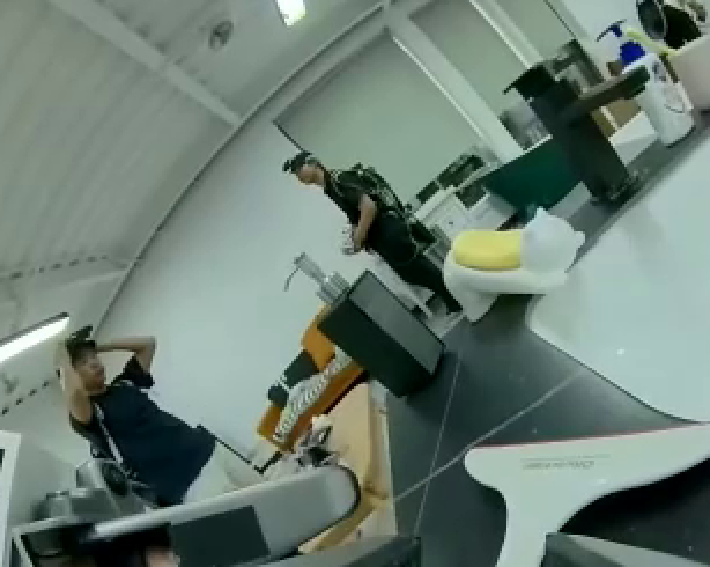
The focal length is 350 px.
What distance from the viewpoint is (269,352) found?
3932 millimetres

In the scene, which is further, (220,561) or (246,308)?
(246,308)

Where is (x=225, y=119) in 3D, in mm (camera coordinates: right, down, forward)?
(-1236, -1514, 3323)

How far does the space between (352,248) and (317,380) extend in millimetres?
1473

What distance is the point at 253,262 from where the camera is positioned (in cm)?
384.8

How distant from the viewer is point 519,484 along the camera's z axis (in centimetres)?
12.8

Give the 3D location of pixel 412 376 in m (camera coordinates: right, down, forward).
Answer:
(0.059, 0.098, 0.362)

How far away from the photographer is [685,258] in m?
0.184

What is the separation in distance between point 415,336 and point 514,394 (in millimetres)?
161

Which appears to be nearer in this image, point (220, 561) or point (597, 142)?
point (220, 561)

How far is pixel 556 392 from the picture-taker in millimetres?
187

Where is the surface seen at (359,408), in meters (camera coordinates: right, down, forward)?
(0.002, 0.536, 1.481)

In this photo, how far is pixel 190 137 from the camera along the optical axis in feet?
11.321

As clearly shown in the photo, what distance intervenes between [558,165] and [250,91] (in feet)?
9.960

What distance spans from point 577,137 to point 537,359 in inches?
10.96

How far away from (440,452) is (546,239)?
0.216m

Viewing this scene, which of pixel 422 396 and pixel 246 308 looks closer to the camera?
pixel 422 396

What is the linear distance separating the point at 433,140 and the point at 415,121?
0.917 feet

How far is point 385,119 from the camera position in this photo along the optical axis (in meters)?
3.761

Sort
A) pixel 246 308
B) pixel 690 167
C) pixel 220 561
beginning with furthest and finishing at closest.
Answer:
pixel 246 308, pixel 690 167, pixel 220 561

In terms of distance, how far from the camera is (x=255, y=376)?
3956 mm

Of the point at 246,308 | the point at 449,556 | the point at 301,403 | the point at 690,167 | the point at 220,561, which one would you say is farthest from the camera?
the point at 246,308

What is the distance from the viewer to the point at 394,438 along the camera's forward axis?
332mm
